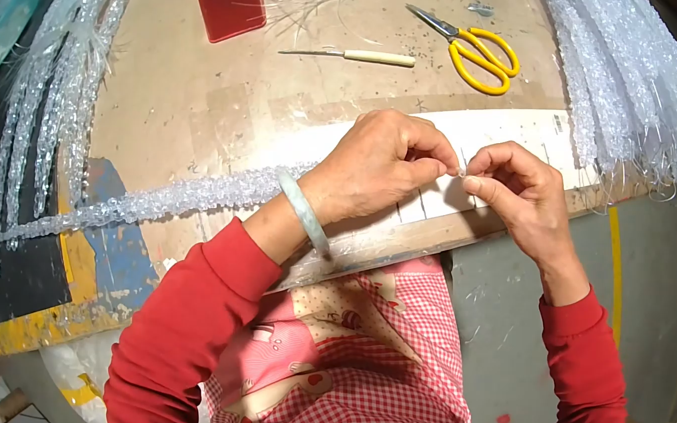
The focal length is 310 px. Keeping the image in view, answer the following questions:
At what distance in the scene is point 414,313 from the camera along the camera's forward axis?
0.471m

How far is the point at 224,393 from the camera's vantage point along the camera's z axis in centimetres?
37.3

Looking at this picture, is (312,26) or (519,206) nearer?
(519,206)

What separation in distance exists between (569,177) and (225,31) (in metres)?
0.465

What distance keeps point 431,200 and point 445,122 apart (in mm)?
94

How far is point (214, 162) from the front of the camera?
0.298 meters

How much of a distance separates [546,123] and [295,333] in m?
0.427

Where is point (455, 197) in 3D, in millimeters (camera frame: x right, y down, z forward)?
(122, -17, 309)

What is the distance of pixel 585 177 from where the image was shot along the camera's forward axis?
326 millimetres

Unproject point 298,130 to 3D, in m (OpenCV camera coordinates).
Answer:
(-0.042, -0.083, 0.305)

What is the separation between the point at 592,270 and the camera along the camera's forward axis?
0.988 metres

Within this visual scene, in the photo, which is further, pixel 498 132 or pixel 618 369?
pixel 498 132

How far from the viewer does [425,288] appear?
1.694 feet

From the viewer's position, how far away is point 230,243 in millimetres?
205

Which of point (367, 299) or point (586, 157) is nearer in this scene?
point (586, 157)

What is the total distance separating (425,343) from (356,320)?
0.355ft

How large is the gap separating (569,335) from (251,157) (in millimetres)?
366

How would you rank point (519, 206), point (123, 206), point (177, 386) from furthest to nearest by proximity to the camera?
point (123, 206) → point (519, 206) → point (177, 386)

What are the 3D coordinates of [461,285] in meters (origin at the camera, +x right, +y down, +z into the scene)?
(0.427, 0.255, 0.988)

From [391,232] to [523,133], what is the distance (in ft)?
0.699

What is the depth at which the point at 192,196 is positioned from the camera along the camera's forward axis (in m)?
0.262

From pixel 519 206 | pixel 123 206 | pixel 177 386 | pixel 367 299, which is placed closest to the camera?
pixel 177 386

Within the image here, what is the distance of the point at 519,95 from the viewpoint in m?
0.331
